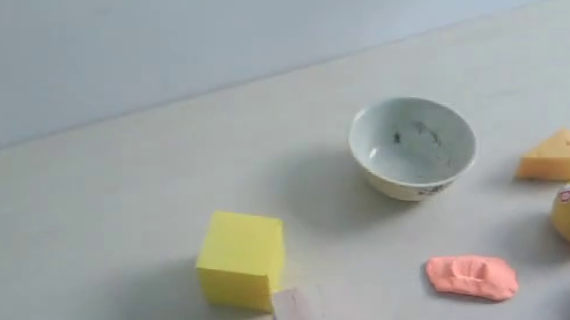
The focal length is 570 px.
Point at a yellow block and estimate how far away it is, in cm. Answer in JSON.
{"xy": [239, 263], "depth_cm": 45.7}
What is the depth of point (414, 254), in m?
0.538
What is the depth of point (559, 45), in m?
0.741
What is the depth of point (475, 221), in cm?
56.4
